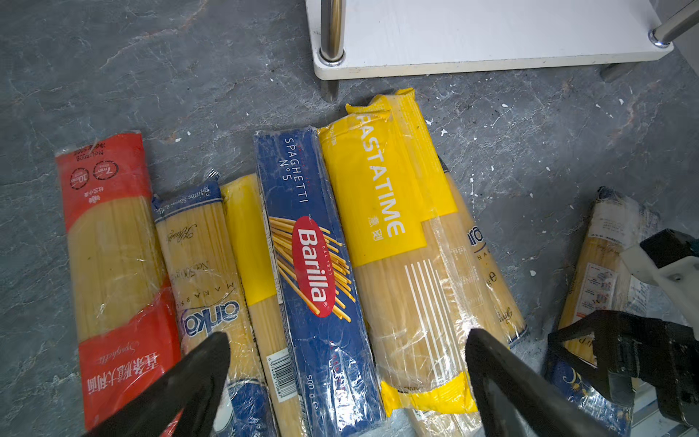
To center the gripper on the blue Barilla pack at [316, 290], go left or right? Left.
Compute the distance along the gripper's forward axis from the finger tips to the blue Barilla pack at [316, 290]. 9.7 centimetres.
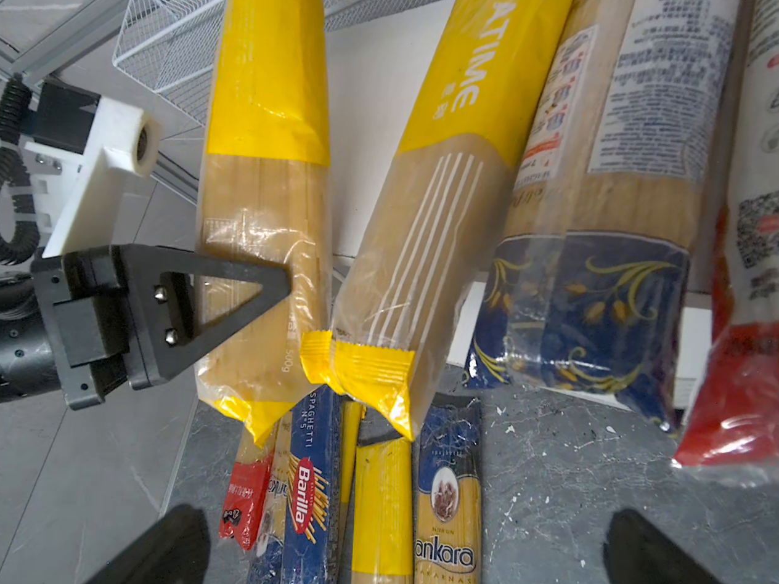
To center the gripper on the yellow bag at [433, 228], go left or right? Right.
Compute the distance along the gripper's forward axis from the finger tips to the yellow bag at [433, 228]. 11.3 centimetres.
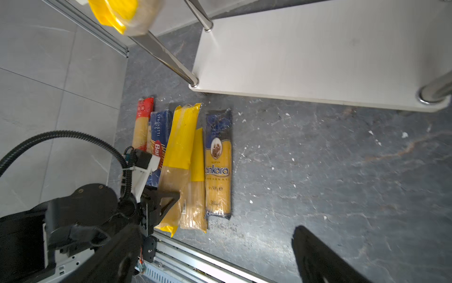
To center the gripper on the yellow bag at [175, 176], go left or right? Left.
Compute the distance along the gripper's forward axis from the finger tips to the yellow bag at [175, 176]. 25.1 centimetres.
